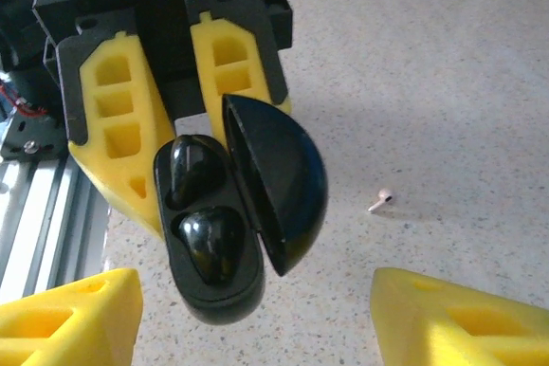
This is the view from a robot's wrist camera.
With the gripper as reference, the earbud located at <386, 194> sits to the right.
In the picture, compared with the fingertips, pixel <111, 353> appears lower.
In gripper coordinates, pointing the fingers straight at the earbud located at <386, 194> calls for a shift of 0.129 m right and 0.125 m down.
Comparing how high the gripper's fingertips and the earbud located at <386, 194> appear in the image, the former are lower.
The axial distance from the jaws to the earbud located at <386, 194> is 0.232 m.
